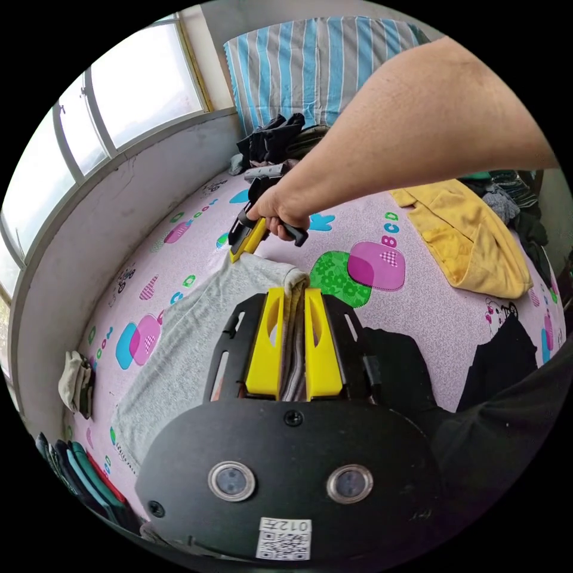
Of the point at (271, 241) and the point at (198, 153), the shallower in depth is the point at (271, 241).
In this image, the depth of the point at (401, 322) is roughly 0.31 m.
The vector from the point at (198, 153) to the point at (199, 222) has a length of 0.73 m.
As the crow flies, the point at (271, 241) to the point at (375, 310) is 0.36 m.
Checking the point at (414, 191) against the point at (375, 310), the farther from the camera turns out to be the point at (414, 191).
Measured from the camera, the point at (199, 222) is 0.70 m away.
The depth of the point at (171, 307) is 0.41 m.
